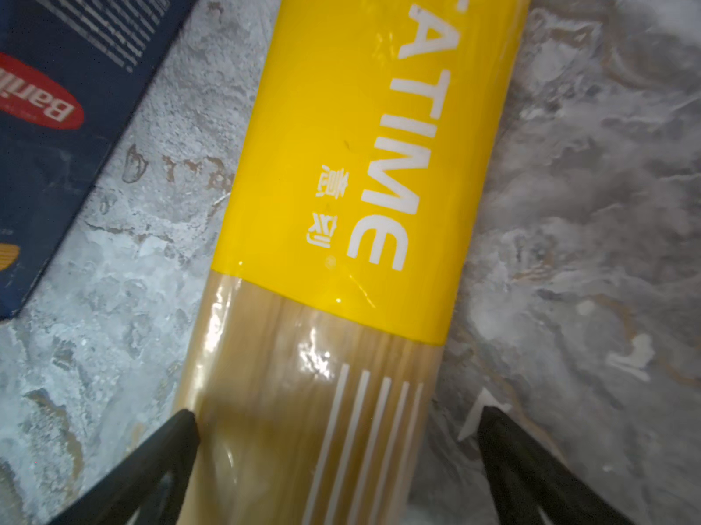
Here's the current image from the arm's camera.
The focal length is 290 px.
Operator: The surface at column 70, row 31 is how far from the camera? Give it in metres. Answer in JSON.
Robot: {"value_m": 0.092}
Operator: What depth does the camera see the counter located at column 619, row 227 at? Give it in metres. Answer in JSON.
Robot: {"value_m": 0.099}
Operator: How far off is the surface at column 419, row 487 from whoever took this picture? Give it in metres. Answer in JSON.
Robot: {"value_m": 0.103}
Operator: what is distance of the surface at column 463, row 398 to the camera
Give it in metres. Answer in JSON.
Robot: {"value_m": 0.102}
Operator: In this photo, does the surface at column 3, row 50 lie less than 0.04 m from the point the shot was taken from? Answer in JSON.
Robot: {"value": false}
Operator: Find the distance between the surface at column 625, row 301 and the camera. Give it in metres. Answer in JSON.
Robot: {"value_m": 0.097}
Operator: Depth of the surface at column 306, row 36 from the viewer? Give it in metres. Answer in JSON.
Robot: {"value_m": 0.089}
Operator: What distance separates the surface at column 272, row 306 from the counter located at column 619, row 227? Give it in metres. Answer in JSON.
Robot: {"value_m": 0.112}
